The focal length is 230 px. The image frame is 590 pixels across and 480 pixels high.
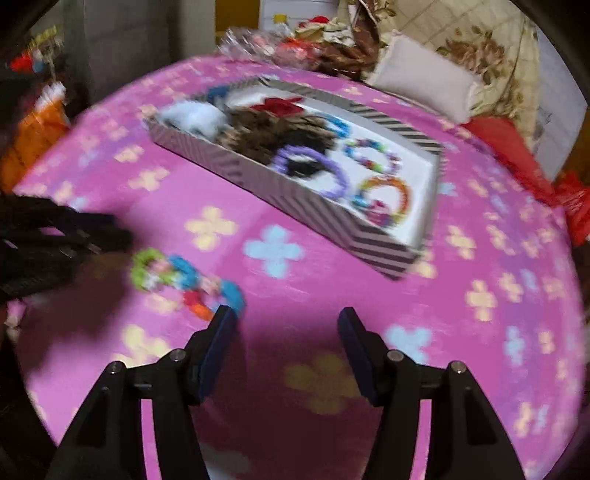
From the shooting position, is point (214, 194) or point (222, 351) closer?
point (222, 351)

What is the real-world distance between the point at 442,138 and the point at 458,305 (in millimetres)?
387

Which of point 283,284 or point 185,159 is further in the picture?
point 185,159

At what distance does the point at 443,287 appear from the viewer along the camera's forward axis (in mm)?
150

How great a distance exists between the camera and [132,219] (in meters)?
0.168

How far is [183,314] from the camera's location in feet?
0.421

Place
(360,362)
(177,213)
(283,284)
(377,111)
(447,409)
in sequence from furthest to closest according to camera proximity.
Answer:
(377,111)
(177,213)
(283,284)
(360,362)
(447,409)

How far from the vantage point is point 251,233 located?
0.166 meters

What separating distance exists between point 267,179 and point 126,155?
226mm

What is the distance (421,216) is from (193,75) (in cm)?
68.6

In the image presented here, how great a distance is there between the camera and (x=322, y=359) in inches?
4.70

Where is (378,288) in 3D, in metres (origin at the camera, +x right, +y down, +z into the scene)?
(0.066, 0.025, 0.147)

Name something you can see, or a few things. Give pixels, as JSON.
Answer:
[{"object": "orange bag", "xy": [32, 144]}]

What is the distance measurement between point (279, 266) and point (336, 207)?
2.13 inches

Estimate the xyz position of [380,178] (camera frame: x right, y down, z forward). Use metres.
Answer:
(0.101, -0.079, 0.214)

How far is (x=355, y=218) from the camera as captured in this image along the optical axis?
0.133 m

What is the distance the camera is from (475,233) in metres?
0.191

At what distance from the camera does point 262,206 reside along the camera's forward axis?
182 millimetres
